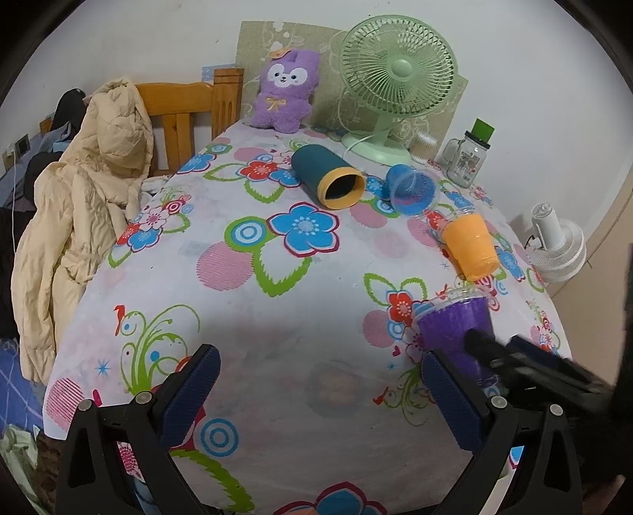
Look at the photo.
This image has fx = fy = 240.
(1) What's the camera depth reading for the spot at pixel column 300, row 469?
Solution: 5.0 in
(2) Find the distance between the spot at pixel column 417, row 193 and the camera.
Solution: 14.0 in
(3) How far apart, point to point, are the spot at pixel column 306, row 484 and the spot at pixel column 272, row 222?
Solution: 10.1 in
(4) What depth would a depth sensor at the camera report for the spot at pixel column 344, row 288?
Solution: 9.1 in
